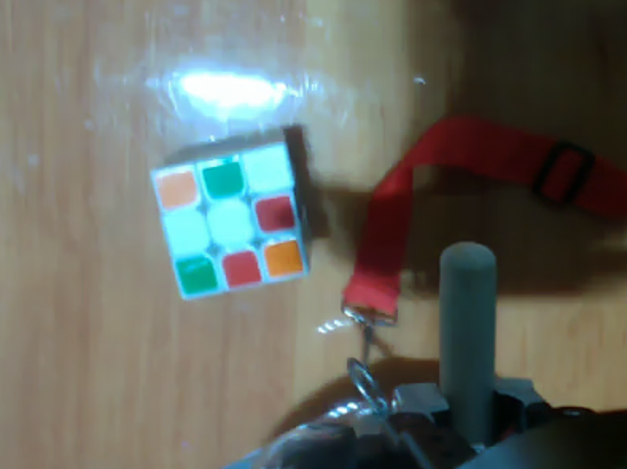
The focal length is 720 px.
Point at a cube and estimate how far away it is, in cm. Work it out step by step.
Pixel: (229, 210)
Edge pixels: (164, 233), (298, 205)
Size in the image = sqrt((298 - 164)**2 + (233 - 205)**2) = 137 px
Physical size ~ 5.5 cm
Distance = focal length * physical size / size in the image = 720 * 5.5 / 137 = 28.9 cm
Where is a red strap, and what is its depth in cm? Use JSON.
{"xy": [471, 143], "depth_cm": 33.4}
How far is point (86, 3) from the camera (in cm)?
32.1
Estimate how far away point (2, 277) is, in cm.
35.2
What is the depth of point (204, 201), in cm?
28.7
